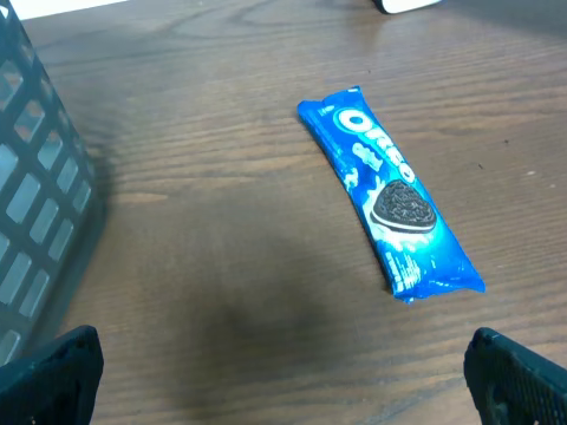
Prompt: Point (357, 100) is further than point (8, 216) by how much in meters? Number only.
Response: 0.136

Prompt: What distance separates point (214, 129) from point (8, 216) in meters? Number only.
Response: 0.199

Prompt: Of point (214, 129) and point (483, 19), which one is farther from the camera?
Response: point (483, 19)

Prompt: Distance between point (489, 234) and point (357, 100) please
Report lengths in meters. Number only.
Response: 0.148

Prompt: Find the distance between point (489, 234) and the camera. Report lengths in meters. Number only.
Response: 0.278

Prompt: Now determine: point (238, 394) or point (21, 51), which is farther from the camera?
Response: point (238, 394)

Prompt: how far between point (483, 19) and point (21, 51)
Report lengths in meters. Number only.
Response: 0.445

